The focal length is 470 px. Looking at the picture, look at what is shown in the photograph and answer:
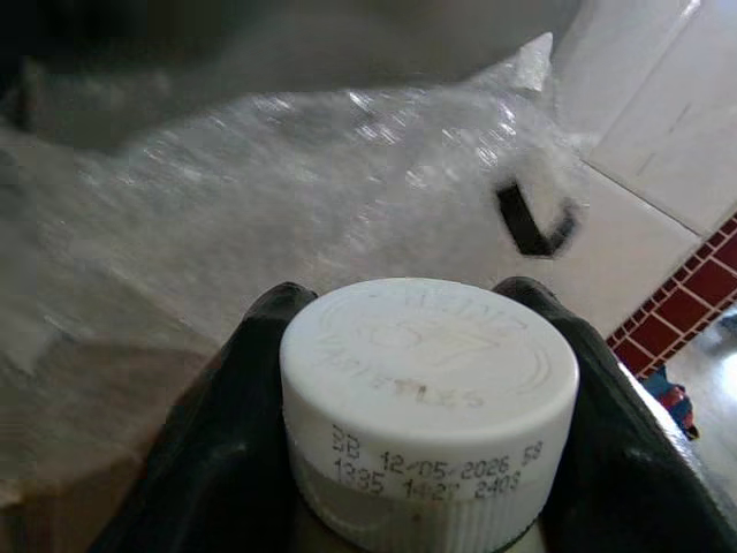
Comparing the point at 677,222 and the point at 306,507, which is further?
the point at 677,222

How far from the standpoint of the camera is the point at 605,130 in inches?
24.39

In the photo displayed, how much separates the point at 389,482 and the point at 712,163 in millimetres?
670

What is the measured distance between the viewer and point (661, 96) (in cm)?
57.5

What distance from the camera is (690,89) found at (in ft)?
1.827

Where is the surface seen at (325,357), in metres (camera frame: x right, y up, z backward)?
(-0.005, -0.011, -0.061)

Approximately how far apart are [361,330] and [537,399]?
2.5 centimetres

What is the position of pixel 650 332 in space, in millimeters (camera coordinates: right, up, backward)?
(390, -82, -644)

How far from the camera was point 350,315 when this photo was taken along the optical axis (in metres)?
0.070

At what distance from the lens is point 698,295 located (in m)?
0.599

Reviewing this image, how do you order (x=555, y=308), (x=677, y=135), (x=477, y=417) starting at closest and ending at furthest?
(x=477, y=417) → (x=555, y=308) → (x=677, y=135)

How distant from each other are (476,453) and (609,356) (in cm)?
2.8

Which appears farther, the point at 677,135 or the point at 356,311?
the point at 677,135

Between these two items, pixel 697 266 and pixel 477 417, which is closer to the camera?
pixel 477 417

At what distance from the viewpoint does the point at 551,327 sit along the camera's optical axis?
69 millimetres

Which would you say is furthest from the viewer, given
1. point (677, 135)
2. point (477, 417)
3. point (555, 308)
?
point (677, 135)

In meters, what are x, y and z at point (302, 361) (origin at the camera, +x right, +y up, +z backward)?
(-0.008, -0.011, -0.060)

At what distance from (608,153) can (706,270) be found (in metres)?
0.191

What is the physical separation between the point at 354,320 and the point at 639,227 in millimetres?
667

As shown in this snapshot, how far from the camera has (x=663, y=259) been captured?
24.22 inches

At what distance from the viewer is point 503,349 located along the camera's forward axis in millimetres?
64

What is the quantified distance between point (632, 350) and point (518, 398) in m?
0.711

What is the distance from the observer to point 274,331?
0.226 feet
